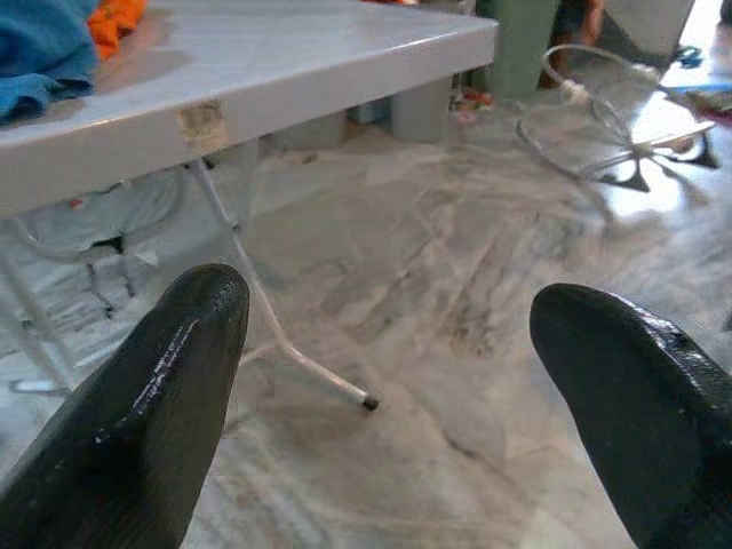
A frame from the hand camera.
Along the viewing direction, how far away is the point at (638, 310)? 0.080 m.
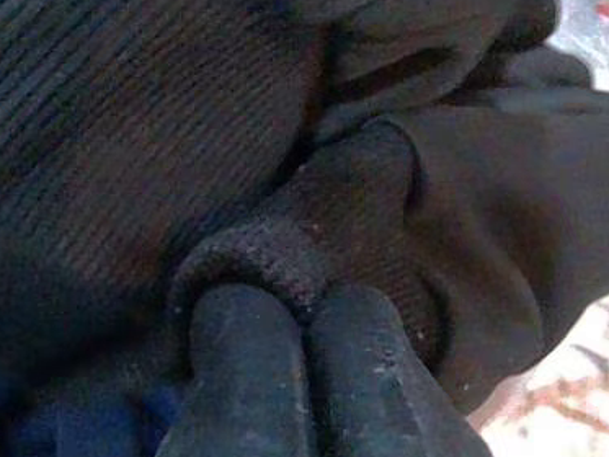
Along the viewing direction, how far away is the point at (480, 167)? 0.136 m.
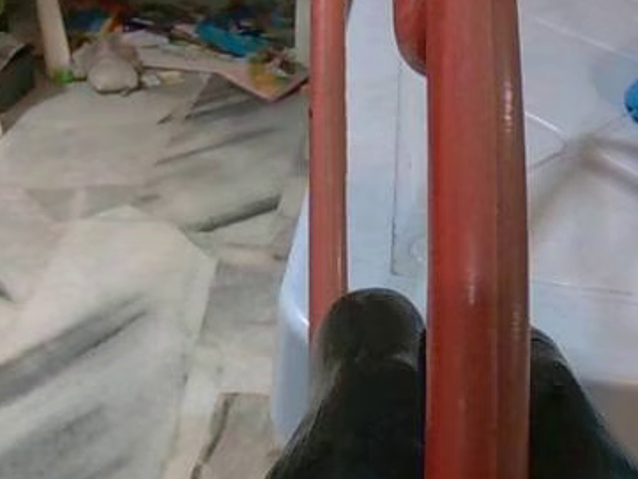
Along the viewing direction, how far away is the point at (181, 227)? 1.385 m.
